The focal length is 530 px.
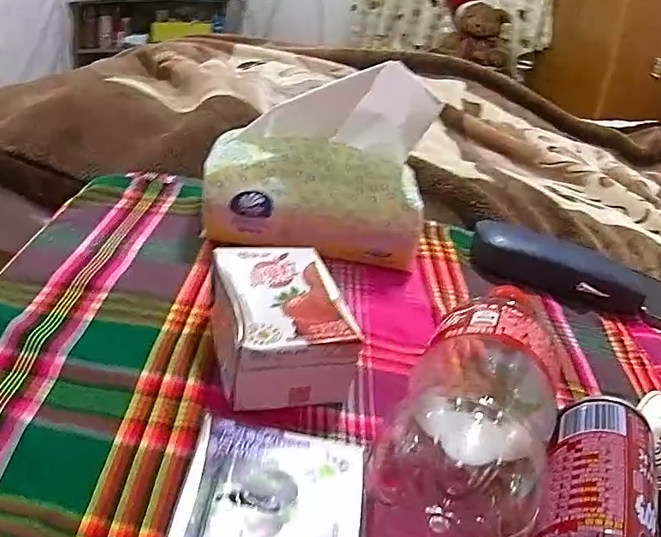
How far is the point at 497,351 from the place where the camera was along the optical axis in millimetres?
182

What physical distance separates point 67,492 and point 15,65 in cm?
203.8

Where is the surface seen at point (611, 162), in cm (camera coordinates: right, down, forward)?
(75.6, -32.8, 126.4)

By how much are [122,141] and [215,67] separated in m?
0.686

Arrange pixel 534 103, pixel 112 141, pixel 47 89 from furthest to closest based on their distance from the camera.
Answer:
pixel 534 103 > pixel 47 89 > pixel 112 141

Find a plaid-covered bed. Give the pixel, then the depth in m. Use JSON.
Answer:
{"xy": [38, 428], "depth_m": 0.176}

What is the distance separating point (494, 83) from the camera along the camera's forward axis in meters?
1.510

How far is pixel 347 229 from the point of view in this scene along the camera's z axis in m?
0.322

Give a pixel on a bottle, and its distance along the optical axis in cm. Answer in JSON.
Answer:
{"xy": [474, 428], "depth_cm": 15.4}

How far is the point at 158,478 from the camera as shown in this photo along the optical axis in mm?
169

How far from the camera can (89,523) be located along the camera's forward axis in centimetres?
14.6

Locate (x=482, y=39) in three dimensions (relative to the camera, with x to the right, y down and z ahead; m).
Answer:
(0.773, -1.165, 2.373)

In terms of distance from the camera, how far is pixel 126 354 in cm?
22.5

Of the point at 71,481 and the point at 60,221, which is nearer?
the point at 71,481

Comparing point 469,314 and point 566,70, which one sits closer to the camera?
point 469,314

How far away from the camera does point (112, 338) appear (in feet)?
0.765

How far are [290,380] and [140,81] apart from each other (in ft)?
2.281

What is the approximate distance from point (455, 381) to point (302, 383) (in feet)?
0.223

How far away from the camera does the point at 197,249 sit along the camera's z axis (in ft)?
1.056
